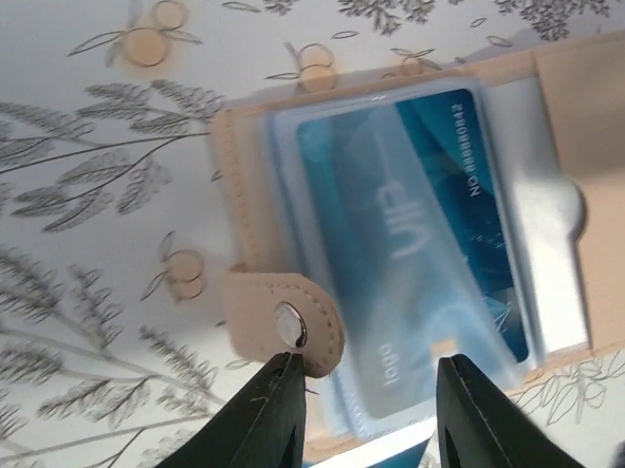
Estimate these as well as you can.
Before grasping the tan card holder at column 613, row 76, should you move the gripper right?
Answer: Yes.
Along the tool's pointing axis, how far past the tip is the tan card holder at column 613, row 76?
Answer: About 8 centimeters, forward only.
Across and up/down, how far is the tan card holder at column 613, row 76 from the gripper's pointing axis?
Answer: Move the gripper 8 centimeters to the right and 5 centimeters up.
